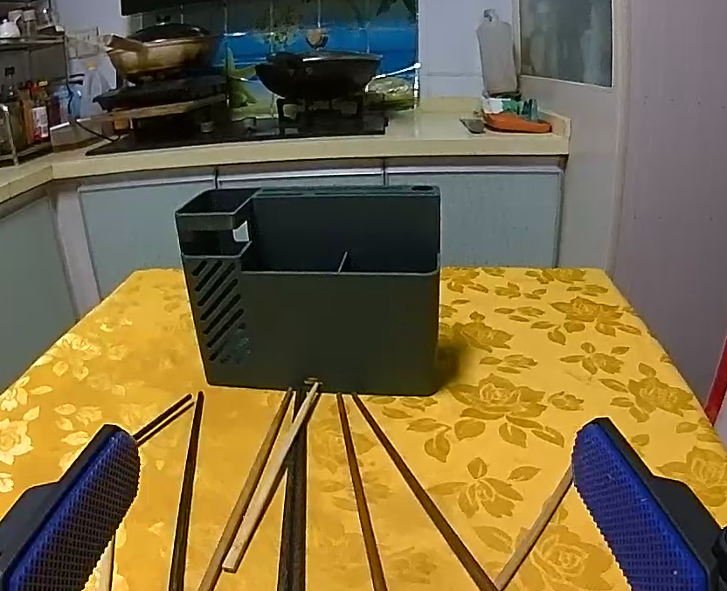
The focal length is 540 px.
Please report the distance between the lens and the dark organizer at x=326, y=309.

42.2cm

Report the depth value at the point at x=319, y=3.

143.7cm

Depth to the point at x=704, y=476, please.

32.2cm

